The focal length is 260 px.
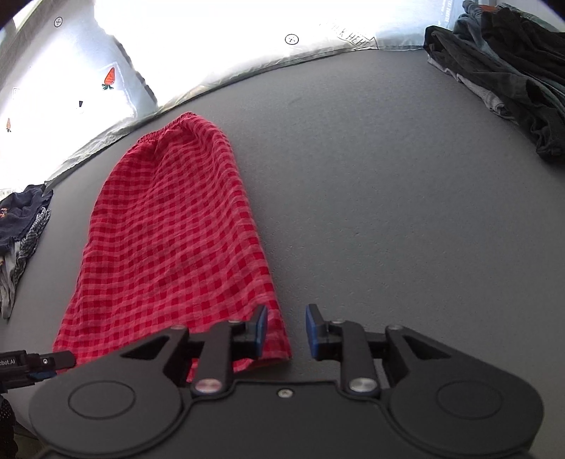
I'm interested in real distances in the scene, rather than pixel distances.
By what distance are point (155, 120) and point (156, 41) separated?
204 millimetres

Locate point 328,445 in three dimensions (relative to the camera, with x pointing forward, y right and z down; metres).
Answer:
(0.039, 0.008, 0.038)

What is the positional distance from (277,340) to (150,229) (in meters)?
0.219

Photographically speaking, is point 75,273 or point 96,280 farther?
point 75,273

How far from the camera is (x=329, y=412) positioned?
48mm

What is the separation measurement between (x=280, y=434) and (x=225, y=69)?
63.3cm

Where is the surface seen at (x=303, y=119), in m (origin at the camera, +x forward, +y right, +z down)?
(0.336, 0.021, -0.176)

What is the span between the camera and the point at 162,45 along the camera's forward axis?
15.60 inches

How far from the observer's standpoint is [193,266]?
23.9cm

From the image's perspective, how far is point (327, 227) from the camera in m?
0.232

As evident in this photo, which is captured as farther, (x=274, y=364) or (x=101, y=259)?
(x=101, y=259)

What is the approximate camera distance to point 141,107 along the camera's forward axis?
52.4cm

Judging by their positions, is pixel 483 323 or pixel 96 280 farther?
pixel 96 280

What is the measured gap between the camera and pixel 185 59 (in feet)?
1.447

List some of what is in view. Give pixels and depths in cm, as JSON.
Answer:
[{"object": "white printed sheet", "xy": [212, 53], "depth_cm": 44.4}]

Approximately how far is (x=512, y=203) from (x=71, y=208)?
2.621 ft

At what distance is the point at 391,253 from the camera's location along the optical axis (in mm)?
201

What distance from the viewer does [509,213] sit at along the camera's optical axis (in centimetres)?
18.1
